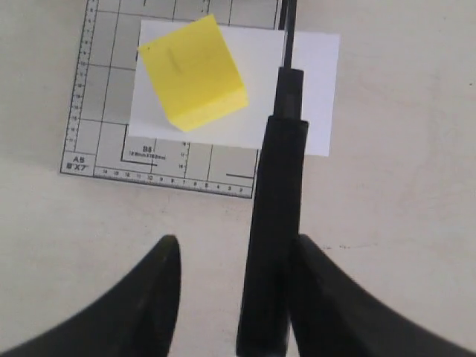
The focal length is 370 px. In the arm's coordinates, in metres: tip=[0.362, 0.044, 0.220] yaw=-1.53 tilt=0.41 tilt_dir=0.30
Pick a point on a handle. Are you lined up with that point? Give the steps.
Handle: at (271, 223)
Where the gripper would land: (237, 255)
Error right in the picture: about 0.012 m
Error up in the picture: about 0.012 m
Picture right, in the arm's axes = (cos(yaw), sin(yaw)) = (cos(-1.53), sin(-1.53)) = (0.041, -0.999)
Picture up, in the arm's axes = (-sin(yaw), cos(yaw)) = (0.999, 0.041)
Move = error right * picture right + error up * picture up = 0.012 * (0.041, -0.999) + 0.012 * (0.999, 0.041) = (0.012, -0.011) m
Goal = tip + move = (0.362, 0.044) + (0.012, -0.011) = (0.374, 0.033) m
Length of the move = sqrt(0.012^2 + (-0.011)^2) = 0.016 m
Lined up (within 0.02 m)? 0.016 < 0.02, so yes
